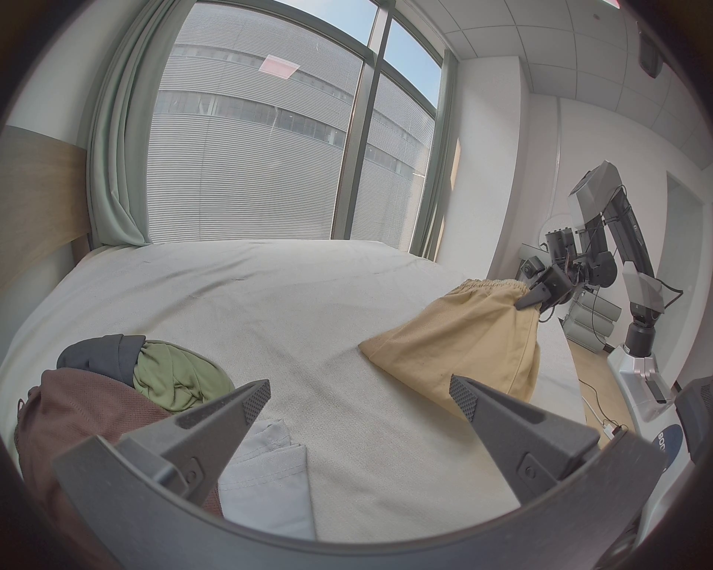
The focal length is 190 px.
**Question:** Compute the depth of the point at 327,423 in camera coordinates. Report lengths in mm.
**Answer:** 195 mm

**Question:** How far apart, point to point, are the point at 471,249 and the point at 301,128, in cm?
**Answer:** 188.8 cm

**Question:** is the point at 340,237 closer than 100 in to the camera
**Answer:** yes

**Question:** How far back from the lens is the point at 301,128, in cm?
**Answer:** 102.5 cm

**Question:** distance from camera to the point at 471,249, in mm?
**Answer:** 1834 mm

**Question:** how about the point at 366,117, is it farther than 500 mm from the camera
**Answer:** yes

